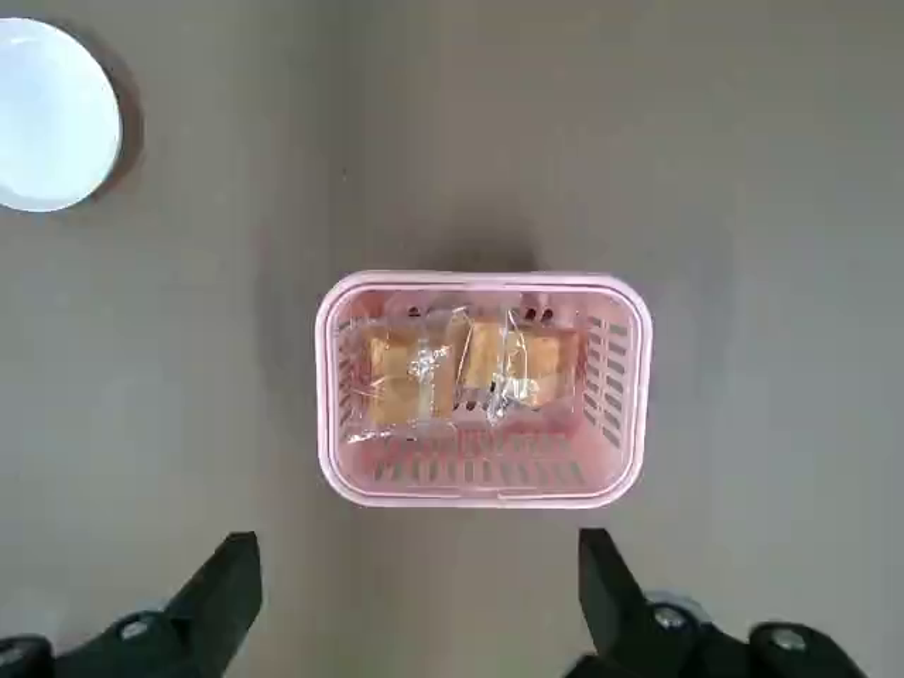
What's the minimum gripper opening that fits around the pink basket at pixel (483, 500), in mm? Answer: 267 mm
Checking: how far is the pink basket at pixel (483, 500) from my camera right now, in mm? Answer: 457 mm
